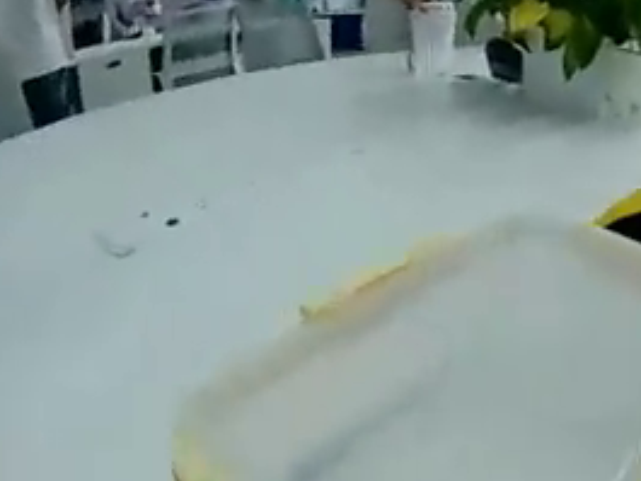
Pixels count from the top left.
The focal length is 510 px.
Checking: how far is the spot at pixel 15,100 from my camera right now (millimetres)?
1053 mm.

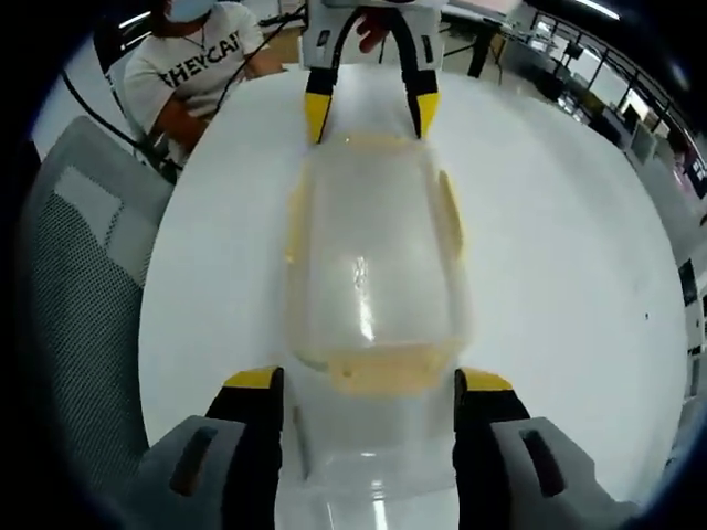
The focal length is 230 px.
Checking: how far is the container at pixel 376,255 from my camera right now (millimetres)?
154 mm.

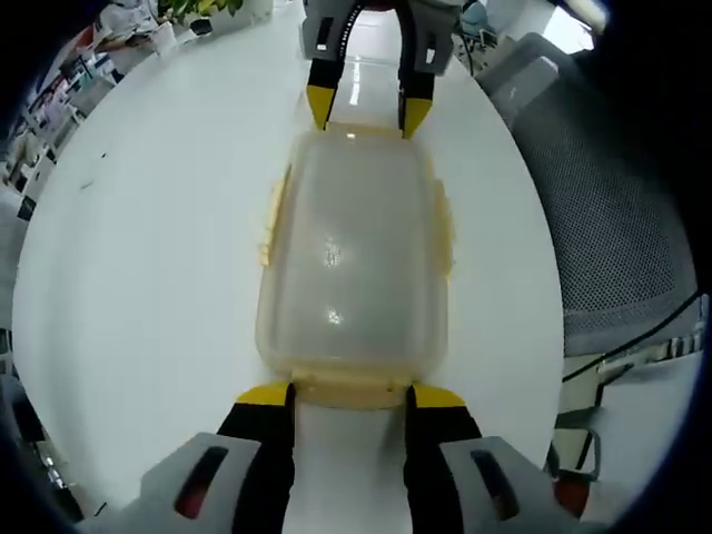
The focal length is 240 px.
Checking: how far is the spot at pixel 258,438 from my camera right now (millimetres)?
61 mm.

